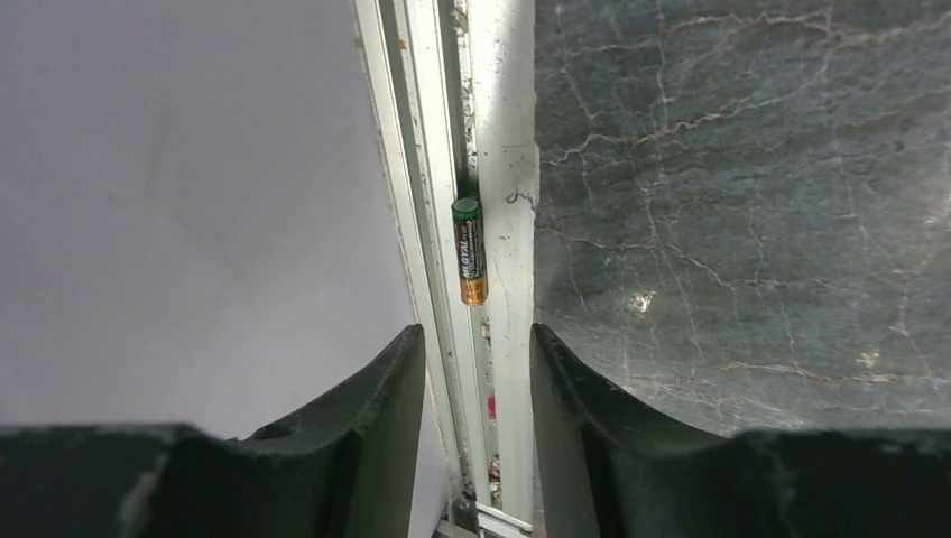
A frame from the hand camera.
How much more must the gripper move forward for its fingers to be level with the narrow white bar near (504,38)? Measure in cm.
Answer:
3.2cm
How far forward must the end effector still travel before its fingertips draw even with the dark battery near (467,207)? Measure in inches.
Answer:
1.3in
